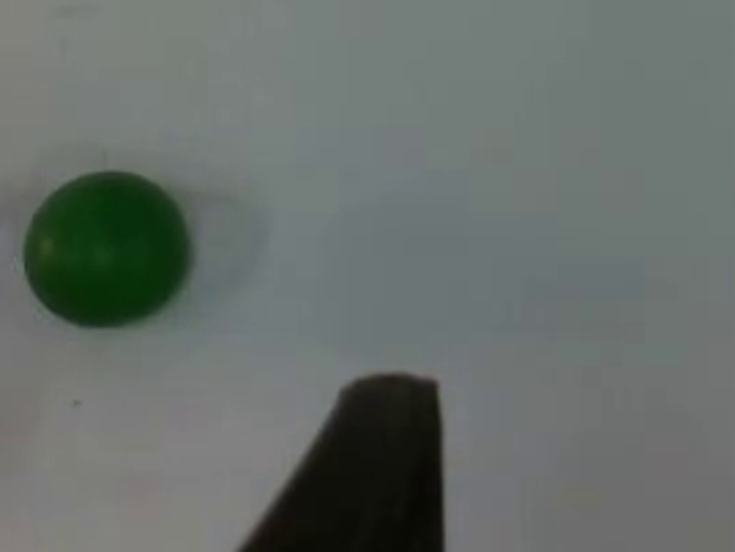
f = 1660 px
The ball is roughly 4.7 cm across.
The estimated depth of the ball from the camera is 45.7 cm.
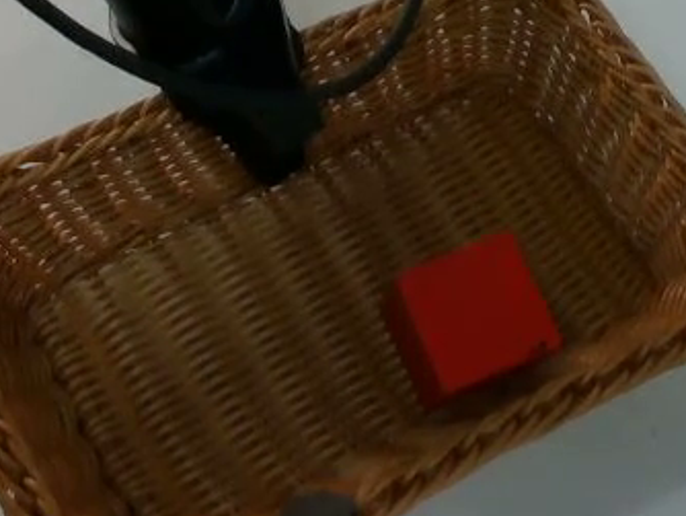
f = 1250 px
The cube is roughly 5.9 cm across.
The estimated depth of the cube from the camera is 46.9 cm.
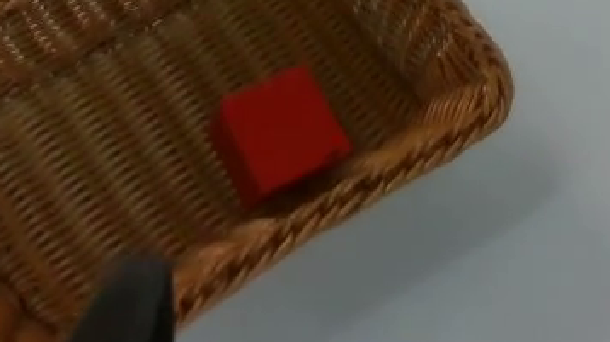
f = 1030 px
The estimated depth of the cube from the camera is 49.9 cm.
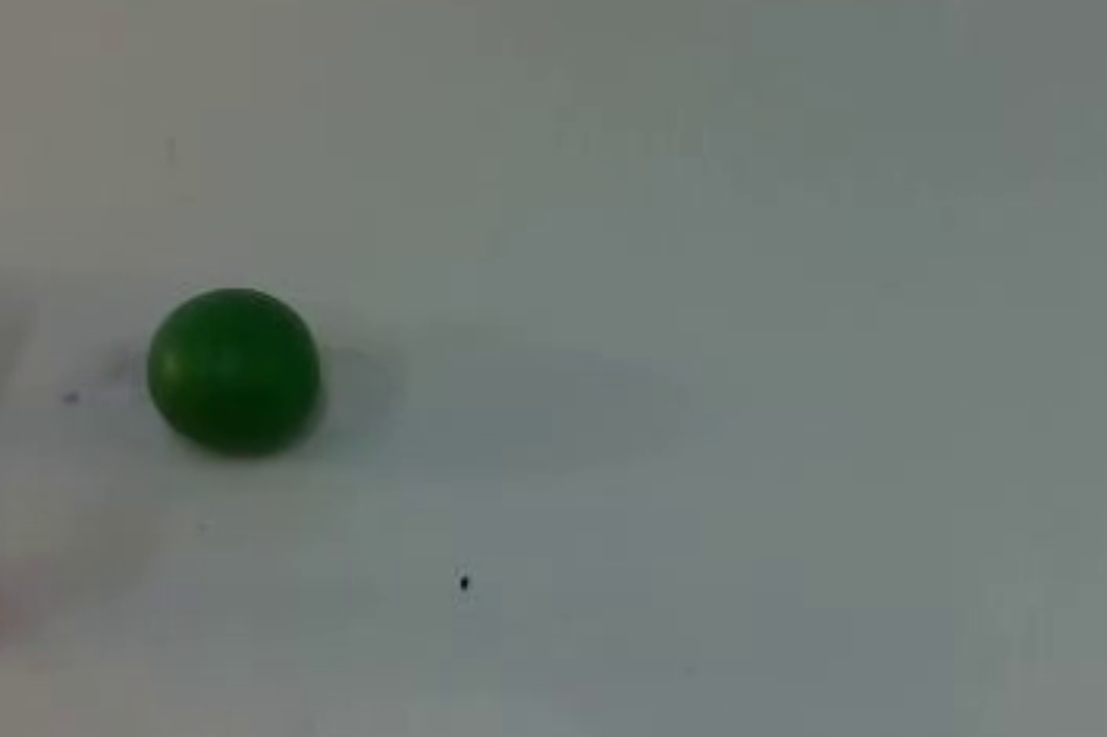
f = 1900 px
The estimated depth of the ball from the camera is 49.9 cm.
